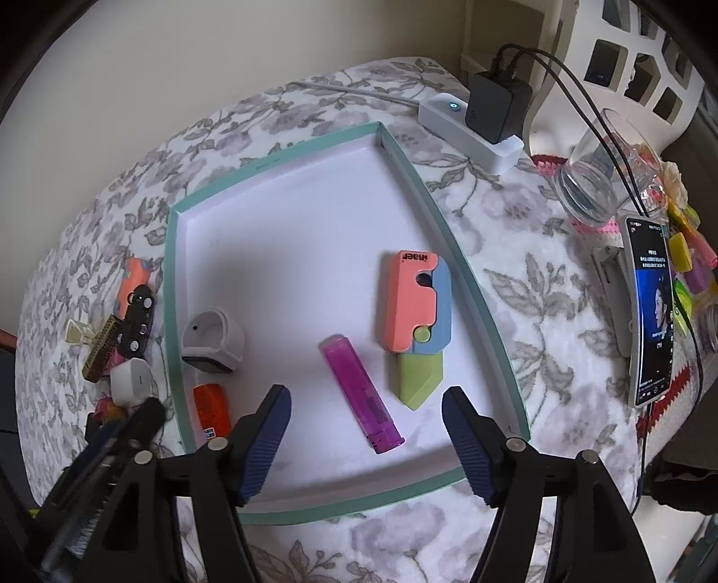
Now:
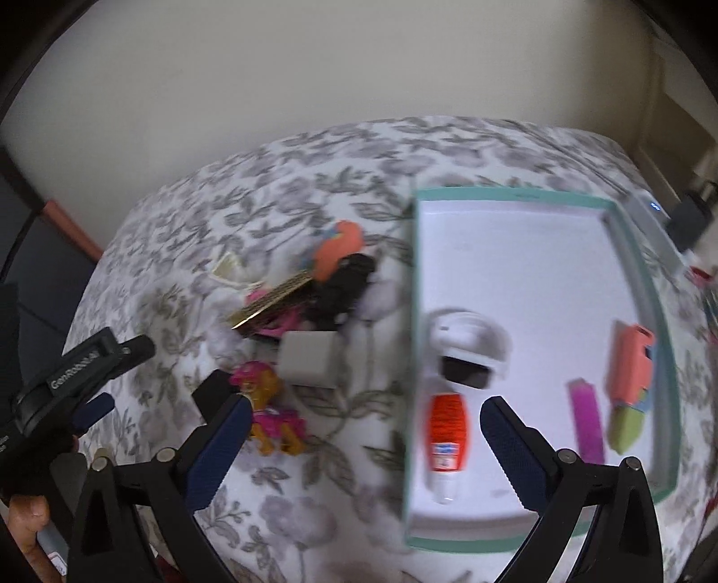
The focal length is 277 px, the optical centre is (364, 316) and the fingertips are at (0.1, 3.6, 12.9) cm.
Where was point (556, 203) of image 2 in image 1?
[307, 154]
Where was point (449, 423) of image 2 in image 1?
[205, 411]
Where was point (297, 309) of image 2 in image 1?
[119, 346]
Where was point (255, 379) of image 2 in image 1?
[104, 411]
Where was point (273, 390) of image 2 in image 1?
[116, 416]
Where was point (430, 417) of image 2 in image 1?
[197, 409]
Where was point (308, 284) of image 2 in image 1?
[116, 325]
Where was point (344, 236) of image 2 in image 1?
[133, 272]
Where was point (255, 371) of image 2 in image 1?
[102, 406]
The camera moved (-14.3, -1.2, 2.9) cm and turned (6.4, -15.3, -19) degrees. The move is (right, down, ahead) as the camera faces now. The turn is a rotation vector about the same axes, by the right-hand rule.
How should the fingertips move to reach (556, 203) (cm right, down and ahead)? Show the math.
Same point in image 1: (307, 154)
Lens distortion: too large to triangulate
Estimated depth ≈ 22.0 cm
Right of the camera ≈ 20.1 cm
Down from the camera ≈ -11.8 cm
From the fingertips = (right, down, depth) − fingertips = (20.1, -11.8, 22.0) − (0.1, 3.6, 12.9) = (20.0, -15.4, 9.1) cm
Between the fingers? no
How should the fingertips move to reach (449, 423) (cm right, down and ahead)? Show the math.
Same point in image 1: (205, 411)
Lens distortion: too large to triangulate
Estimated depth ≈ 16.1 cm
Right of the camera ≈ 5.5 cm
Down from the camera ≈ 6.8 cm
From the fingertips = (right, down, depth) − fingertips = (5.5, 6.8, 16.1) − (0.1, 3.6, 12.9) = (5.4, 3.2, 3.2) cm
Between the fingers? no
